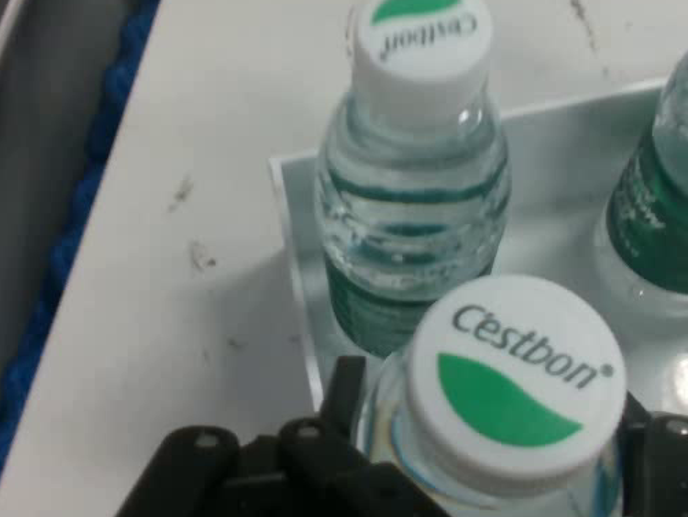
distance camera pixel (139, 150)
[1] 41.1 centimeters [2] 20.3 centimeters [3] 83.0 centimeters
1
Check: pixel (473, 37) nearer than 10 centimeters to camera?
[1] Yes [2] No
2
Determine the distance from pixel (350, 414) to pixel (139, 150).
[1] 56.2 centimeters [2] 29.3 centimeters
2
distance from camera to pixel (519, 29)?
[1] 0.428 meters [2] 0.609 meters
1
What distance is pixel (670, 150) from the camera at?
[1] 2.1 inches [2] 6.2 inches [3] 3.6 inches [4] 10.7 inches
4
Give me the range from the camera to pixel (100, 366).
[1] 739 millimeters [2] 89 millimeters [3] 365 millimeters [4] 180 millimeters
3
